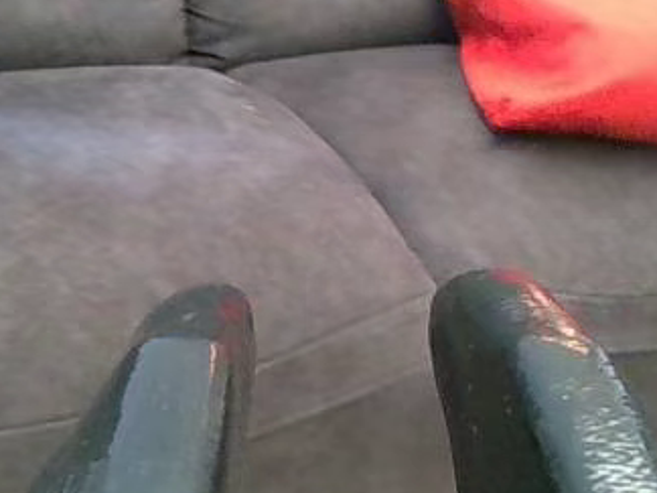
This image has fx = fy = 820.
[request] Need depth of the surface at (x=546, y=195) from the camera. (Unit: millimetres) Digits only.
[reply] 628
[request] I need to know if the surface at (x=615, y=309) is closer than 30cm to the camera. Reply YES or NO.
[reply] NO
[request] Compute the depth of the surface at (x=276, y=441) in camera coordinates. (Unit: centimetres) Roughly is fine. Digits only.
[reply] 49
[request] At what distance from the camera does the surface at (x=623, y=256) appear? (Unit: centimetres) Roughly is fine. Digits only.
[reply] 61
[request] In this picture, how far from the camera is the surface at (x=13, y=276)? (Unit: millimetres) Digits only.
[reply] 451
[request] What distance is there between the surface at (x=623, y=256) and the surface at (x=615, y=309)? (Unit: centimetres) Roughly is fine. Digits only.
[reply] 4
